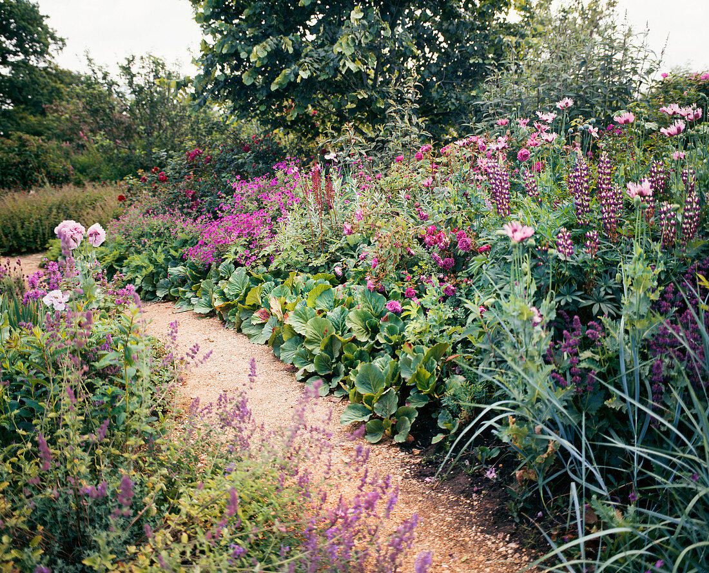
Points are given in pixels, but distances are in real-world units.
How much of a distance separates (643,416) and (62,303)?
112 inches

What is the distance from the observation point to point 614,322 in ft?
6.77

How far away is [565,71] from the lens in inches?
232

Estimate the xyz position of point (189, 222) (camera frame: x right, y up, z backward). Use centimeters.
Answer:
(-240, 93, -646)

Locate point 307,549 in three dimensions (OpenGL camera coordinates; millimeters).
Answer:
(-172, -969, -1634)

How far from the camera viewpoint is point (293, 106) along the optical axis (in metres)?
7.69

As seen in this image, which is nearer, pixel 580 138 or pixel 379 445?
pixel 379 445

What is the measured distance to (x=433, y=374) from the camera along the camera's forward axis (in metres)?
2.77

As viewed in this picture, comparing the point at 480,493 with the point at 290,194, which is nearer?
the point at 480,493

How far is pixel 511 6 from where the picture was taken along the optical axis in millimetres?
8617

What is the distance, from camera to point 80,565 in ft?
5.36

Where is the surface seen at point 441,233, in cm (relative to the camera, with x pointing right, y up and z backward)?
(64, 39, -327)

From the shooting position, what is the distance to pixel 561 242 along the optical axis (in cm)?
223

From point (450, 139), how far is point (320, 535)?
23.6ft

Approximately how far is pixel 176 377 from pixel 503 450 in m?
1.77

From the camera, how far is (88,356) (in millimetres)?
2320

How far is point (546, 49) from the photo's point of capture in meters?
6.54

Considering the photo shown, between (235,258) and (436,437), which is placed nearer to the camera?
(436,437)

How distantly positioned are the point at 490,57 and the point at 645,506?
27.8ft

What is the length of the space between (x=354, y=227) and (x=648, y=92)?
4.24m

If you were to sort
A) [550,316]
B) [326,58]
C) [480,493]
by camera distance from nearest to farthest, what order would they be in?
[550,316], [480,493], [326,58]

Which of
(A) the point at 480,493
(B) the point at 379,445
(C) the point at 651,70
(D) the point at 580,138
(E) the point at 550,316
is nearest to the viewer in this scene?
(E) the point at 550,316

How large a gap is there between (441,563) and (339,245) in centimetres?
311
